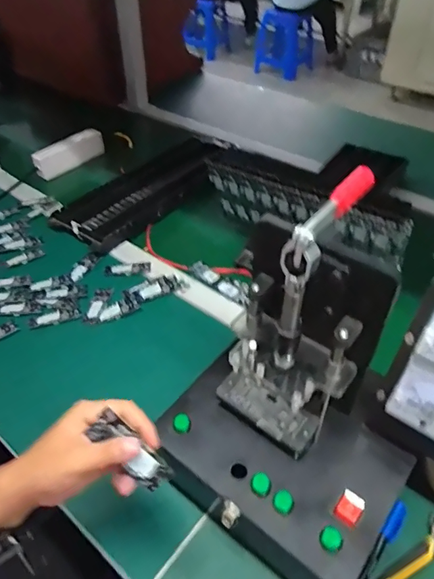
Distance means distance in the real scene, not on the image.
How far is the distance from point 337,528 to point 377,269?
0.717ft

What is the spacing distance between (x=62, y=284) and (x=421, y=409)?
0.536 m

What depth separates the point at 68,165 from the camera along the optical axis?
3.369 feet

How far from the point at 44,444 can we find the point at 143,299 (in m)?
0.338

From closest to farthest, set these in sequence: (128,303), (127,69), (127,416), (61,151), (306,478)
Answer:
1. (127,416)
2. (306,478)
3. (128,303)
4. (61,151)
5. (127,69)

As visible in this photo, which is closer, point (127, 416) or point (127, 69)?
point (127, 416)

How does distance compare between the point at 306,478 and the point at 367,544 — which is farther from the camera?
the point at 306,478

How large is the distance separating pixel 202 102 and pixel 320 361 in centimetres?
132.0

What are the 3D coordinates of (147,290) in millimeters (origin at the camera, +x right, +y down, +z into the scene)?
(-106, 1, 692)

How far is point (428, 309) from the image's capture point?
0.370 metres

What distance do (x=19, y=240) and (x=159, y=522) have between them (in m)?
0.538

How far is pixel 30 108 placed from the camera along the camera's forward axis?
1.315 meters

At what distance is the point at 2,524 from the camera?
372mm

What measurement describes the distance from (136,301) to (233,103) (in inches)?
40.64

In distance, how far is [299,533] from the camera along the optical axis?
38.8 cm

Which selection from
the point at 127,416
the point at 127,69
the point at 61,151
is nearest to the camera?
the point at 127,416

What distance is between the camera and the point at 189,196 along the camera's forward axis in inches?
35.97

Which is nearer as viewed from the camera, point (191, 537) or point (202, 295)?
point (191, 537)

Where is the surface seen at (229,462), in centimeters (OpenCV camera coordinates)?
(1.2, 16.1, 42.9)

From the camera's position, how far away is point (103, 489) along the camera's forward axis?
47.6 cm

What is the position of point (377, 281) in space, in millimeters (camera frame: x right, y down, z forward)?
(121, -6, 346)

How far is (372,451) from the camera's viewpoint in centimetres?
43.9

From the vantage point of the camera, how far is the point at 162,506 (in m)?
0.489
